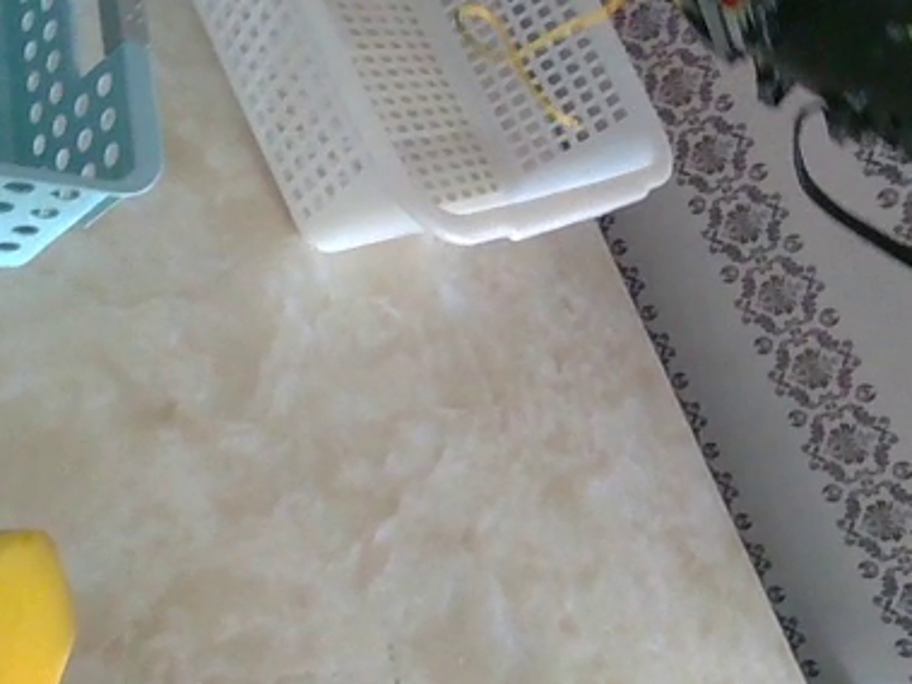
**Report the distance the blue basket at <116, 15> lies ahead of the fingertips along the gripper's heading.
1. 229.5 cm 2. 113.0 cm 3. 27.4 cm 4. 55.7 cm**
3.

**Is the target, the blue basket at <116, 15>, left or right of where the fingers are?
1. right 2. left**
2.

